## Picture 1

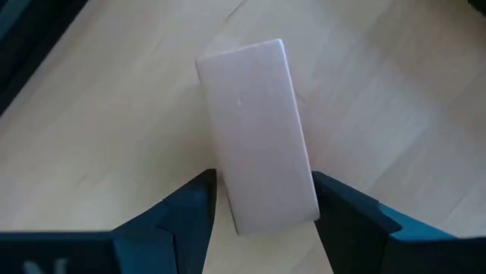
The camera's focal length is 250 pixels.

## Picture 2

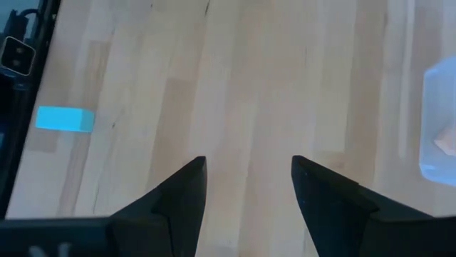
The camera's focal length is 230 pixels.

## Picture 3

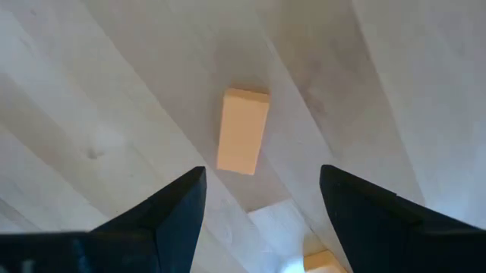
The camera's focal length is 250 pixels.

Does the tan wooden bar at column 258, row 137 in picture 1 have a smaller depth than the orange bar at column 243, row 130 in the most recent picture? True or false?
true
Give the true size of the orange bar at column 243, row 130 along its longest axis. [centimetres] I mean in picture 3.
6.2 cm
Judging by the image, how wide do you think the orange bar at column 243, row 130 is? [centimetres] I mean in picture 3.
2.9 cm
